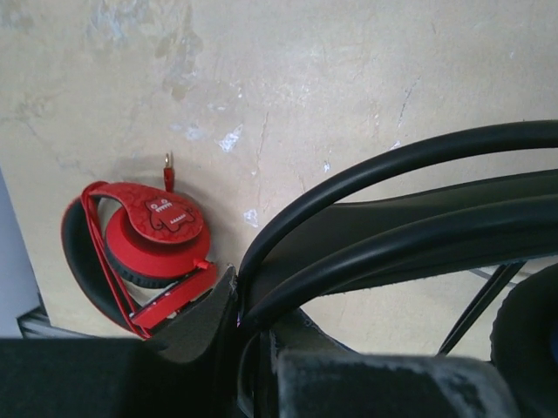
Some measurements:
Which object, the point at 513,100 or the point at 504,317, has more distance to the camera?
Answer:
the point at 513,100
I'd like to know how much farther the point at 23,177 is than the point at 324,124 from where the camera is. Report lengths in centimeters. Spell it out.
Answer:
sixteen centimetres
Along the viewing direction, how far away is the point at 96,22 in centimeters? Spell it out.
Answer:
thirty-three centimetres
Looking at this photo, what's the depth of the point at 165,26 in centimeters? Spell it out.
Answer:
thirty-one centimetres
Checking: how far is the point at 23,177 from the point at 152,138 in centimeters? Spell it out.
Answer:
twenty-one centimetres
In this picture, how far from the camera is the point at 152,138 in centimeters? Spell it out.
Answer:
thirty-five centimetres
